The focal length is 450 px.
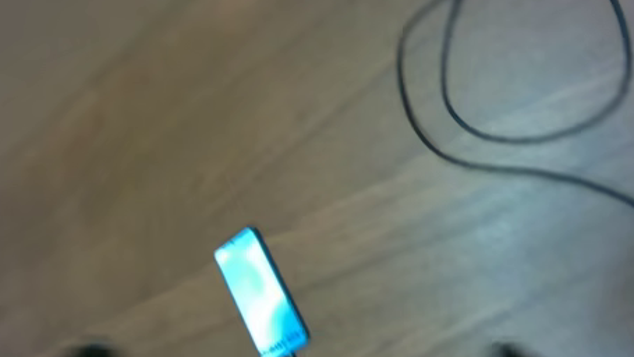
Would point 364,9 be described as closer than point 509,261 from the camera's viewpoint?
No

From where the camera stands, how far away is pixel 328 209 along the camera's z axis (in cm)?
52.9

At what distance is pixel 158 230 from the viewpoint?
0.656 metres

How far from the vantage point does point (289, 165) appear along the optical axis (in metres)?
0.558

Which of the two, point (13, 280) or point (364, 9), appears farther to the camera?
point (13, 280)

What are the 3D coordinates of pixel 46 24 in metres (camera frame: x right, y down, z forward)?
(-0.372, -0.212, 0.619)

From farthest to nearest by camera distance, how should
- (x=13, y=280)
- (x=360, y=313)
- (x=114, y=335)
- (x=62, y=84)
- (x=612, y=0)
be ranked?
1. (x=13, y=280)
2. (x=62, y=84)
3. (x=114, y=335)
4. (x=360, y=313)
5. (x=612, y=0)

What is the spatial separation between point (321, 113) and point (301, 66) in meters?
0.067

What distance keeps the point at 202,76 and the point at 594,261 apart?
51.7 centimetres

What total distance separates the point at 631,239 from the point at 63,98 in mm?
821

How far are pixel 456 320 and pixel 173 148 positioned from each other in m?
0.443

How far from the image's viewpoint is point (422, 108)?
19.06 inches

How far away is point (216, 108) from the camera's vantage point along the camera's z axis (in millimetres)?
618

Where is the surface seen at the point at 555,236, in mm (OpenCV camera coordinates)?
(221, 54, 420)

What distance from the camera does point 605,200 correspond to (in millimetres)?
403

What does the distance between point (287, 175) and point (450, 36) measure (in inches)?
9.44

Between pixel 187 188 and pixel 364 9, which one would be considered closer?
pixel 364 9

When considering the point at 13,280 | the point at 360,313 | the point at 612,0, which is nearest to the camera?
the point at 612,0

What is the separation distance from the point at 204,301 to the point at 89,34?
0.423 m

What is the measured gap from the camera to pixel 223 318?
590 millimetres

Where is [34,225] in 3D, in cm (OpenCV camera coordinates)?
(-51.5, 8.5, 80.4)

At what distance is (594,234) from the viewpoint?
1.330 feet

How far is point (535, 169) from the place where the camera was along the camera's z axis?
1.414ft
